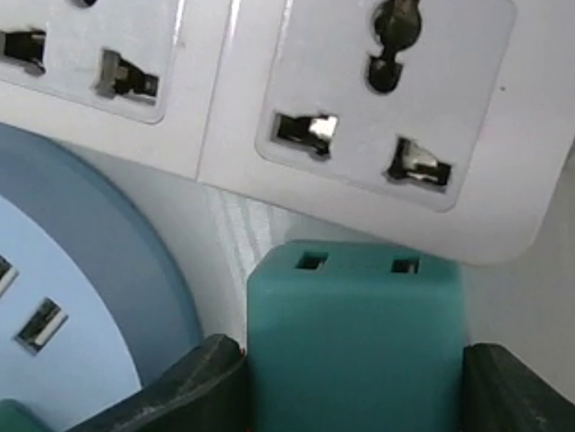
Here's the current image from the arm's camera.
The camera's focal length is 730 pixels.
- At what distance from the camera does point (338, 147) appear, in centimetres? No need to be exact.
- Around 12cm
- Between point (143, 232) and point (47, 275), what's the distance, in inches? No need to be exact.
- Around 1in
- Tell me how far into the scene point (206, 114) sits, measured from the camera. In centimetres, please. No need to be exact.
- Around 12cm
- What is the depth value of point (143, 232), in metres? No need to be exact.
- Around 0.16m
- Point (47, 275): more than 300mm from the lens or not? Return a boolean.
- False
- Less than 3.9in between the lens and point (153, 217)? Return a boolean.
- False
